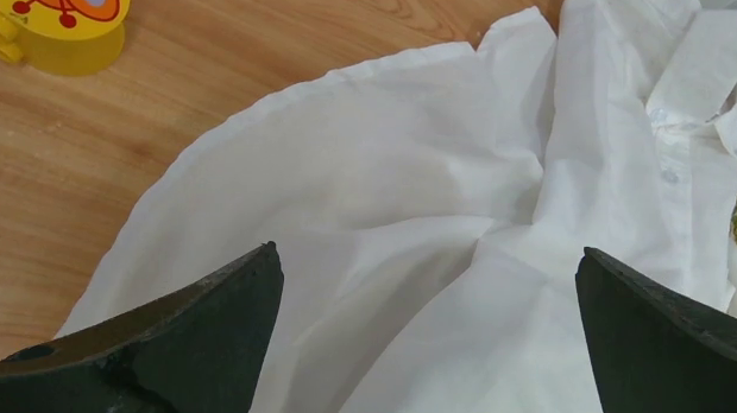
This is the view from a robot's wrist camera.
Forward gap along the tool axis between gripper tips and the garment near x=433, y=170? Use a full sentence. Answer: Moving straight along its axis, the tool tip reaches the level of the garment near x=433, y=170 after 7.7 cm.
